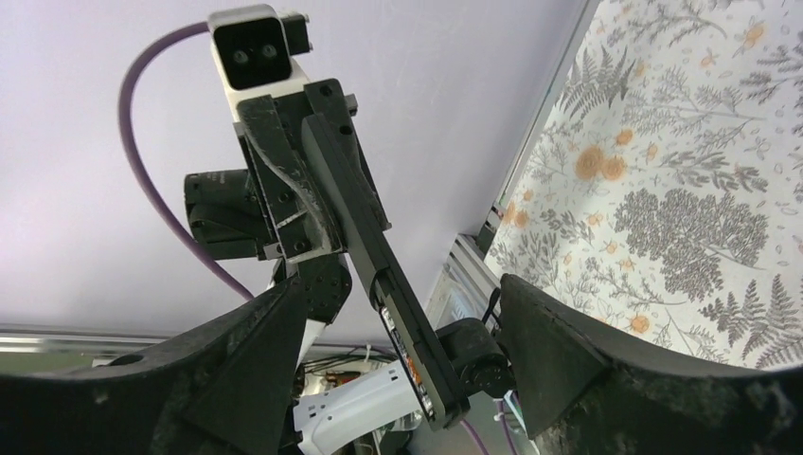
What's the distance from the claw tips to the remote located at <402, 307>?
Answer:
From the end effector fingertips to the remote located at <402, 307> it is 9 mm.
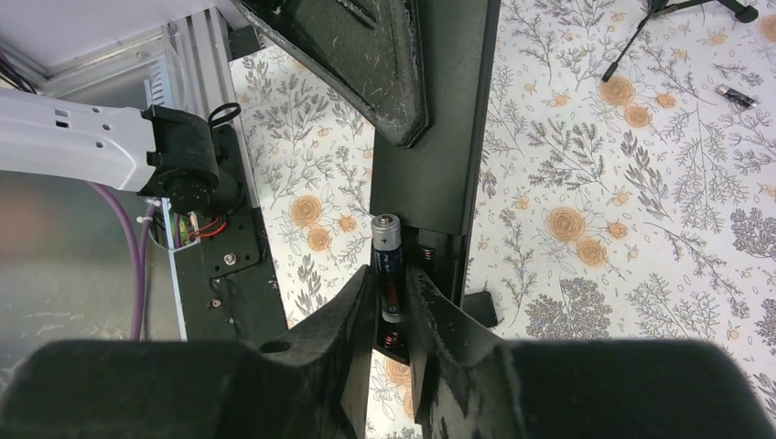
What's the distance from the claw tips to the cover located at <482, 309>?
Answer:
From the end effector fingertips to the cover located at <482, 309> it is 302 mm.
